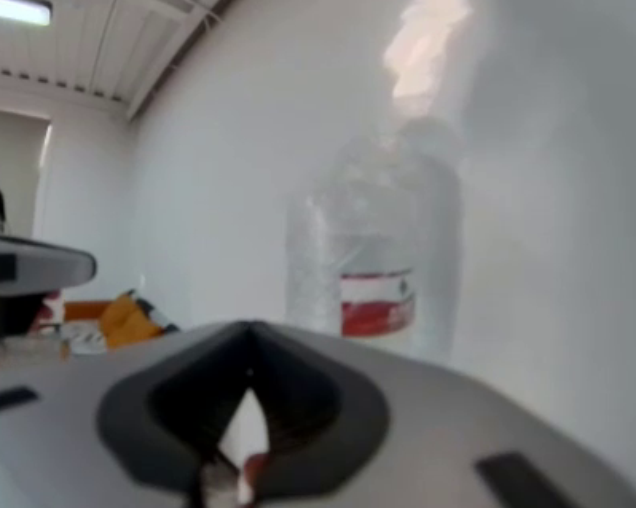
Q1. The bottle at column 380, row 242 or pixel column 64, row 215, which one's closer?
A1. bottle at column 380, row 242

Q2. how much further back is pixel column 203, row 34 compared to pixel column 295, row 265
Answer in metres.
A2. 0.769

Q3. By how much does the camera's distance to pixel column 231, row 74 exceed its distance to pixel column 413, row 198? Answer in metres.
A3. 0.527

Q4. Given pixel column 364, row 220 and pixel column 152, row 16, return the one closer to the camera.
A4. pixel column 364, row 220

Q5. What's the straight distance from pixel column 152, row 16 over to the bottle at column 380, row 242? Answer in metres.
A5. 2.338

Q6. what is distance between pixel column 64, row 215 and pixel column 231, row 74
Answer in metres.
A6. 2.570

